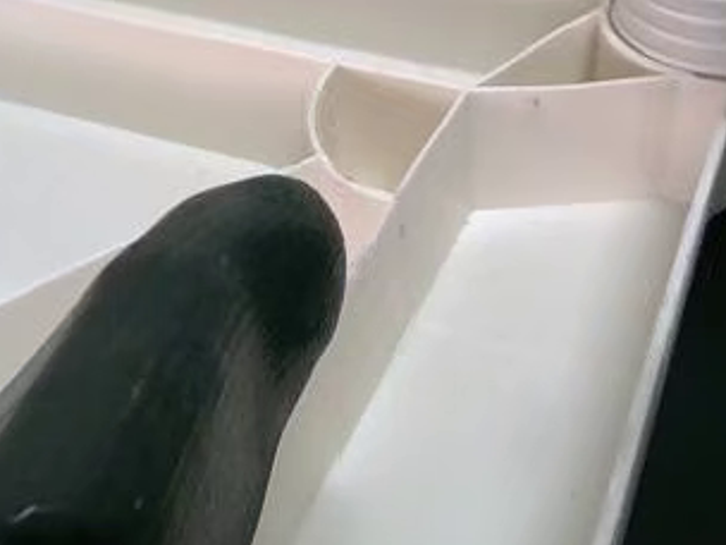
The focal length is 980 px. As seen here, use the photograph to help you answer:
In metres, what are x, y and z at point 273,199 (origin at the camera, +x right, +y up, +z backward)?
(-0.008, 0.007, -0.095)

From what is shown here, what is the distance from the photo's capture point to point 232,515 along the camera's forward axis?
0.08 metres

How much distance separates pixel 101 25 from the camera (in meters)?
0.24

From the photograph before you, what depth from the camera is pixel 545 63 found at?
223 millimetres

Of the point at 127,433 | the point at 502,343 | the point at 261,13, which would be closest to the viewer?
the point at 127,433

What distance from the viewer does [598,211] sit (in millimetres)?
216

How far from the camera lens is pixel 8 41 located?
252 millimetres

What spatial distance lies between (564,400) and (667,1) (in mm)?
91

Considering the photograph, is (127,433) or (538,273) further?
(538,273)

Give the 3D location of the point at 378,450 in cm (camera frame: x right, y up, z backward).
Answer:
(0.3, -3.1, -17.5)

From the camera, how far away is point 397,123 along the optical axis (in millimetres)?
217

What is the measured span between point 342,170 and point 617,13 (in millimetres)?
74

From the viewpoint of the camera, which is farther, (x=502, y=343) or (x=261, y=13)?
(x=261, y=13)

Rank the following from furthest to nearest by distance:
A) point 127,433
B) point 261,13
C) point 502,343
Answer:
point 261,13
point 502,343
point 127,433

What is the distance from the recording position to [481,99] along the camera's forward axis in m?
0.21

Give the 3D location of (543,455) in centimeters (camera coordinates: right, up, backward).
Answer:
(3.1, -3.1, -17.0)

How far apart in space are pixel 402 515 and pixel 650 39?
11.6 cm

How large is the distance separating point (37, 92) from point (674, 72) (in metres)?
0.16

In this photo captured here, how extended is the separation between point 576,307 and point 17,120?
0.15m

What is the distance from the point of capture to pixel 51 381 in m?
0.07

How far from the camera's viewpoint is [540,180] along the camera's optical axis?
0.22m

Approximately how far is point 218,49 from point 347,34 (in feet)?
0.18
